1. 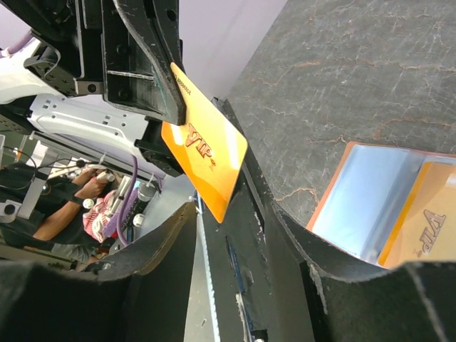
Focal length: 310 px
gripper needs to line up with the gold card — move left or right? right
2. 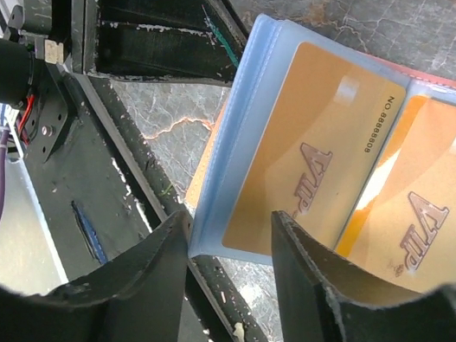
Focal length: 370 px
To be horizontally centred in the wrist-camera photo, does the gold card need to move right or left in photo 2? left
